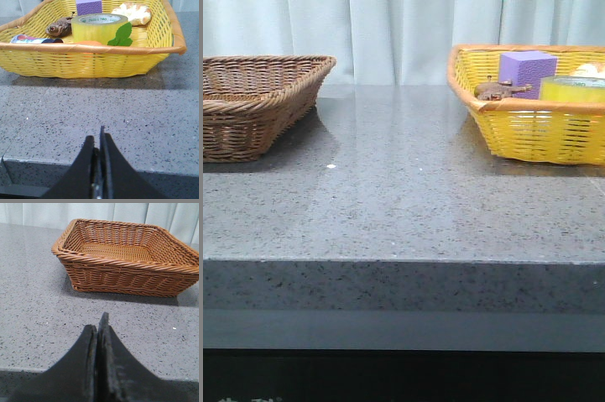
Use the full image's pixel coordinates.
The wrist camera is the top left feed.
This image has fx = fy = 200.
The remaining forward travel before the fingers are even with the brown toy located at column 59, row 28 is 37.5 centimeters.
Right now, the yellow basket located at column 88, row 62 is 17.0 centimeters from the gripper tips.
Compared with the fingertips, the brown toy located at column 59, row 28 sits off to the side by 8.4 centimeters to the left.
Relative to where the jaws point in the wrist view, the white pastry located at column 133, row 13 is 8.1 centimeters up.
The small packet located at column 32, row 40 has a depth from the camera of 30.9 centimeters.
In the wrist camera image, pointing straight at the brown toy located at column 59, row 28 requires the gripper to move up.
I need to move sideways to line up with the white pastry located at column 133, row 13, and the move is 8.3 centimeters to the right.
